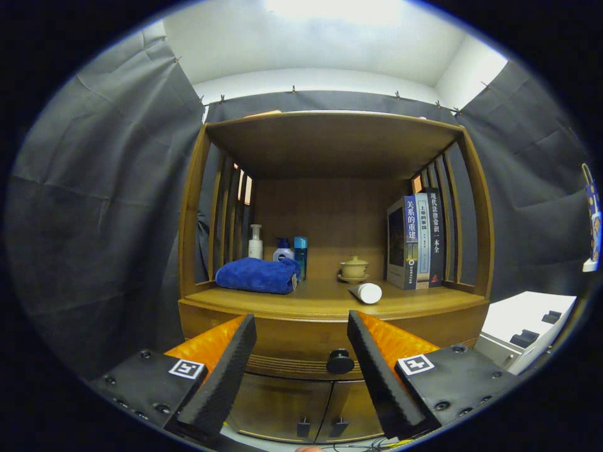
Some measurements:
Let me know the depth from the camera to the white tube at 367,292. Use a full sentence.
Relative to the camera, the white tube at 367,292 sits at a depth of 31 centimeters.
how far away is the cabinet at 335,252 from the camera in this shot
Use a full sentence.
From the lens, the cabinet at 335,252 is about 64 centimeters away.
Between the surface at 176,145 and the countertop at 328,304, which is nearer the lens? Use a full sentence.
Comparing how far the countertop at 328,304 and the surface at 176,145 are from the camera, the nearer is the countertop at 328,304.
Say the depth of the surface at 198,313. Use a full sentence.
Relative to the camera, the surface at 198,313 sits at a depth of 26 centimeters.
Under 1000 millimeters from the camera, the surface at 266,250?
Yes
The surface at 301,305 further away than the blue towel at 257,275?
No
